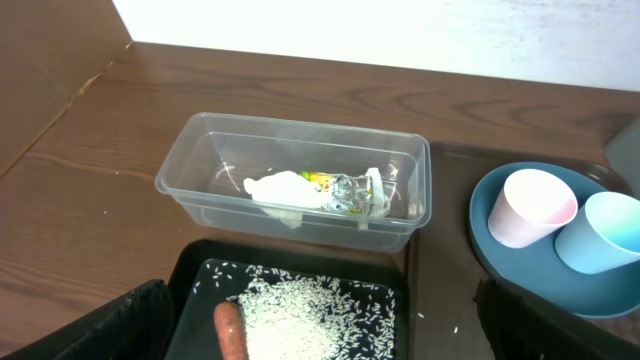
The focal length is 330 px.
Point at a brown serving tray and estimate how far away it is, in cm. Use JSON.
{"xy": [447, 271], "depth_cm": 40.3}
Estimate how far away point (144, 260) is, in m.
0.42
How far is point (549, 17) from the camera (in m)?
0.52
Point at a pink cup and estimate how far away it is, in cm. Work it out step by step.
Location: (536, 203)
Edges: (511, 175), (544, 235)
Apparent size = √((544 - 511)² + (235 - 175)²) = 68 px
Real size ≈ 7.5 cm
Depth = focal length · real size / apparent size = 330 · 7.5 / 68 = 36.4 cm
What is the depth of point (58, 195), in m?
0.49
